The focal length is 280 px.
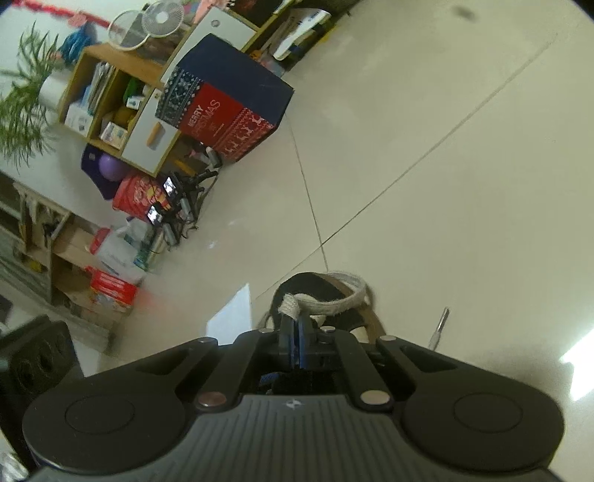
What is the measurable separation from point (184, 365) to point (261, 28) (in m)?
1.084

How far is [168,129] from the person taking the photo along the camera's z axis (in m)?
0.981

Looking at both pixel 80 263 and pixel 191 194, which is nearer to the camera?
pixel 191 194

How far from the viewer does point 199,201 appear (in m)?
0.945

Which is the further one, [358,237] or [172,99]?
[172,99]

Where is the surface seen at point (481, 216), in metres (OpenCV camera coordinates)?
(0.138, -0.025, 0.166)

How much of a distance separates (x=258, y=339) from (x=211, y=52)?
0.712 m

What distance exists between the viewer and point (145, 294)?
1.194 m

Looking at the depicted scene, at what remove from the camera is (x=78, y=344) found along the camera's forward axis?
1842 millimetres

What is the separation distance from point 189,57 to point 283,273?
1.842ft

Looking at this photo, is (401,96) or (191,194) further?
(191,194)

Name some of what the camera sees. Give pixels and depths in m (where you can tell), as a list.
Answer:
- lace (332, 305)
- wooden shelf (111, 111): 0.941 m
- shoe (312, 284): 0.215 m

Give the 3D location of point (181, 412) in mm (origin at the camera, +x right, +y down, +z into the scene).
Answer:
(-24, 35, 50)

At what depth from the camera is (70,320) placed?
1777mm

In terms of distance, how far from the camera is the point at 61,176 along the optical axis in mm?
1263

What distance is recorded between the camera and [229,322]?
39.5 cm

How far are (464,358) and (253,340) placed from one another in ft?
0.438

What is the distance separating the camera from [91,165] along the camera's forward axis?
3.403 ft
